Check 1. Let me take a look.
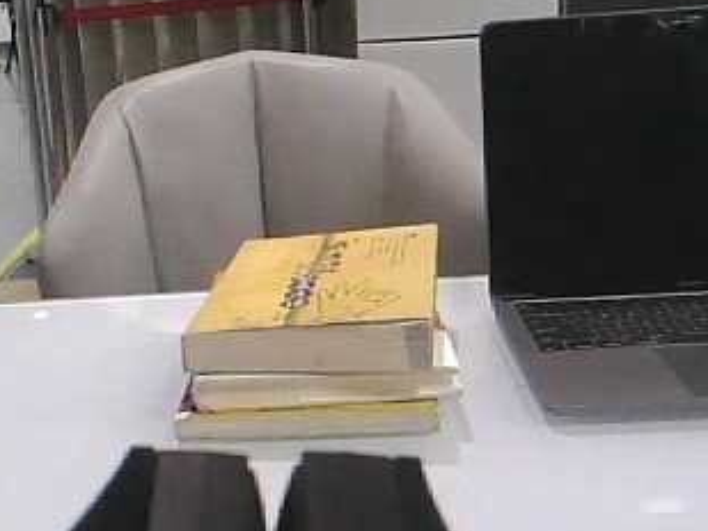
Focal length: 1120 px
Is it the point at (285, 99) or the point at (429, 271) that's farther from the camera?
That's the point at (285, 99).
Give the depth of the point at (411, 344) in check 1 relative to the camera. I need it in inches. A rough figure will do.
The point at (411, 344) in check 1 sits about 25 inches away.
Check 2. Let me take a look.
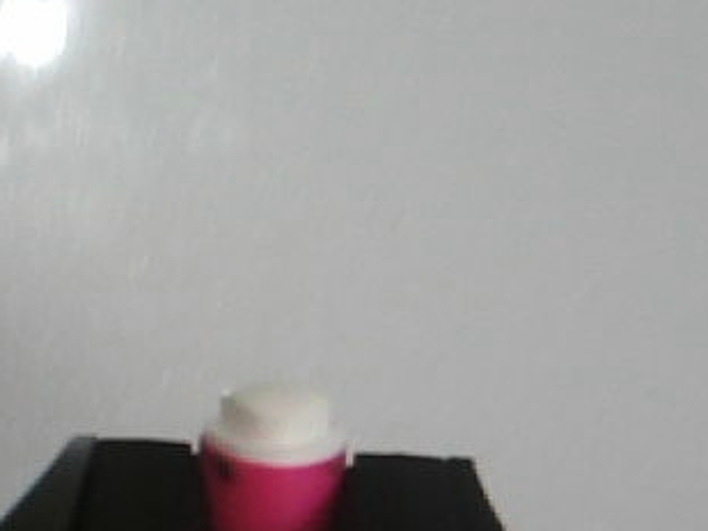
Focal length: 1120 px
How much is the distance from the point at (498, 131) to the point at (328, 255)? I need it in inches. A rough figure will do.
2 inches
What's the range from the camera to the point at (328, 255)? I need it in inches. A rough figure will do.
Its depth is about 10 inches.
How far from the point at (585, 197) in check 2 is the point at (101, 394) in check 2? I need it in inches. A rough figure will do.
Close to 5 inches.
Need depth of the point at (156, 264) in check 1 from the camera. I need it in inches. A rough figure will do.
Looks like 47 inches.
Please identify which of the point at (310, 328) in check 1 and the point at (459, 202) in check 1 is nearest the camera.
The point at (310, 328) in check 1.
